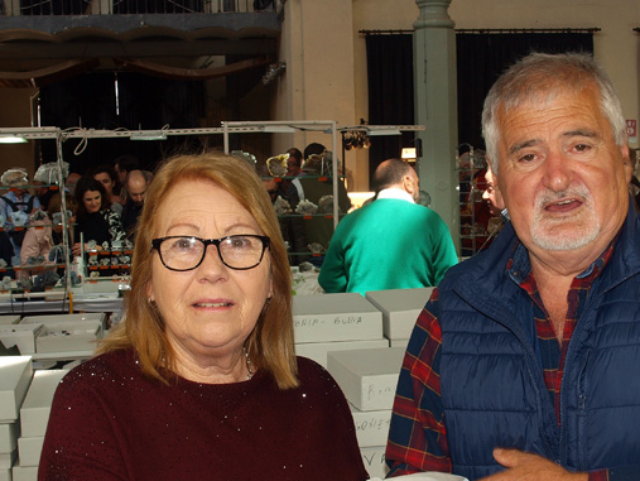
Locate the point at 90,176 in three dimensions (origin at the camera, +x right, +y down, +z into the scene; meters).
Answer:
(-1.92, -0.54, 7.76)

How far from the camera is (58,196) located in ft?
23.6

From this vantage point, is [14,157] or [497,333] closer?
[497,333]

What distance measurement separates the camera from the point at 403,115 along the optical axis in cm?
1275

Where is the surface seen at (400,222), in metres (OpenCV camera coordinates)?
(0.37, -0.08, 4.17)

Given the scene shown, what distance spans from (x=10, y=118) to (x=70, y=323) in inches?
514

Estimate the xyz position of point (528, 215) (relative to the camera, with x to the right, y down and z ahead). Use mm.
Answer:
(358, -43, 1542)

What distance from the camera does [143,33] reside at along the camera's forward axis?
13285 mm

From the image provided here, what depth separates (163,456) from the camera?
4.78 feet

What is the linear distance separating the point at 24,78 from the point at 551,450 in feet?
41.9

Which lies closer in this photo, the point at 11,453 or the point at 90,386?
the point at 90,386

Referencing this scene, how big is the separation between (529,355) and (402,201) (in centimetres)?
282

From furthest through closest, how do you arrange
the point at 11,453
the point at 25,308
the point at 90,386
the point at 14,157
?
the point at 14,157 → the point at 25,308 → the point at 11,453 → the point at 90,386

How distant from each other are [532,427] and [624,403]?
0.52 ft

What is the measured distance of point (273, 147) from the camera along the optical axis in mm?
14631

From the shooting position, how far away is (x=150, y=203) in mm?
1602

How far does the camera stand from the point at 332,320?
286cm

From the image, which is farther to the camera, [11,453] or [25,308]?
[25,308]

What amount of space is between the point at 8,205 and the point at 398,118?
644cm

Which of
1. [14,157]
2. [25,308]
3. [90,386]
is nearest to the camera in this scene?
[90,386]

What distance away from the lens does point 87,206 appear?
24.1 feet

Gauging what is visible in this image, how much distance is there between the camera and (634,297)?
1.46m

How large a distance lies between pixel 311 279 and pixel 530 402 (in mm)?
4479
